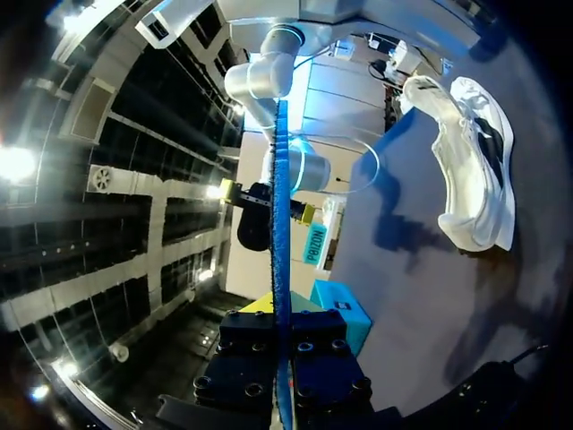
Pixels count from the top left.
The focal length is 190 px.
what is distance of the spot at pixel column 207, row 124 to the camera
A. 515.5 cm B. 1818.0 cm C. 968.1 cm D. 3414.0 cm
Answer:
A
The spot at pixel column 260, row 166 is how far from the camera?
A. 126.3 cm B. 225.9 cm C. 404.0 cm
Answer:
B
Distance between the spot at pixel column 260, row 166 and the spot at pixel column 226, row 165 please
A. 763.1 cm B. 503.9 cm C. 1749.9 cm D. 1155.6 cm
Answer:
B
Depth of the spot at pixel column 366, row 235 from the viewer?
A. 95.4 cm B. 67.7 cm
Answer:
B
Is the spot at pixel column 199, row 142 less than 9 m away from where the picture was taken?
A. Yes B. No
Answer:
A
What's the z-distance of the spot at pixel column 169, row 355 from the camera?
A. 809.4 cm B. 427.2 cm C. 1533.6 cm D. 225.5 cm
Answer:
B
